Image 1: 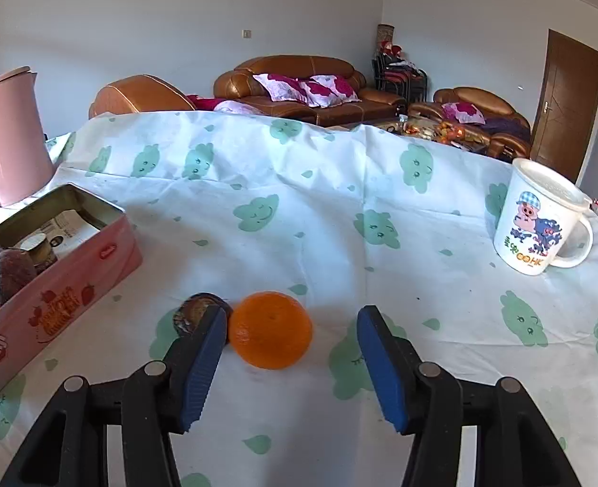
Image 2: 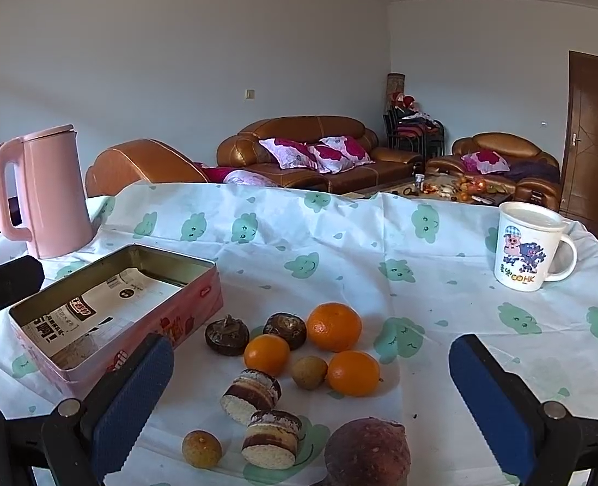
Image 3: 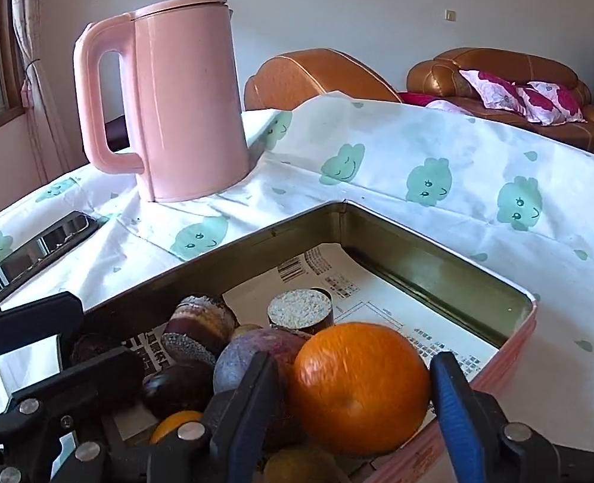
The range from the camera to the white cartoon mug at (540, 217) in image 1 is 199 millimetres.
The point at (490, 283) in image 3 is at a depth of 164 millimetres.
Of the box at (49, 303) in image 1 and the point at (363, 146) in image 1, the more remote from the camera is the point at (363, 146) in image 1.
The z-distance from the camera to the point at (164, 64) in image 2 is 2253 millimetres.
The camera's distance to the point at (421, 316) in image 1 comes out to 194 millimetres.
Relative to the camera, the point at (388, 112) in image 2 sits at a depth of 4096 millimetres.
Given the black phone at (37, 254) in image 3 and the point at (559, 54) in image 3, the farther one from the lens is the point at (559, 54) in image 3.
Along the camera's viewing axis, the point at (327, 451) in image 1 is 120 millimetres out.
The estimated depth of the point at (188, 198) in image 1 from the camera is 309 millimetres.
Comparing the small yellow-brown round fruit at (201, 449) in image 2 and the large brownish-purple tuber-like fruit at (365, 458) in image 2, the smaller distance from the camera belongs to the large brownish-purple tuber-like fruit.
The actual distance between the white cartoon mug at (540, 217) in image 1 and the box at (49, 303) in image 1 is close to 404 millimetres.
